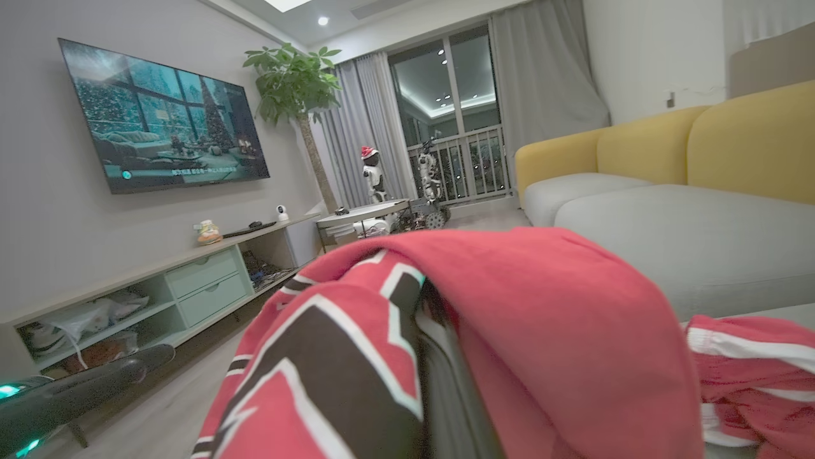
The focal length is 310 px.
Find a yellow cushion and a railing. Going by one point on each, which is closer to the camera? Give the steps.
Yellow cushion: at (751, 145), depth ~ 102.1 cm
Railing: at (474, 173), depth ~ 382.4 cm
Compare the depths: 102.1 < 382.4
Answer: yellow cushion
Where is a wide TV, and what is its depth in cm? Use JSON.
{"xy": [168, 115], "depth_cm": 183.2}
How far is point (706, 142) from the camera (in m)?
1.25
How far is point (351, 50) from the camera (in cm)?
376.7
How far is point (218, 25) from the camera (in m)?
2.50
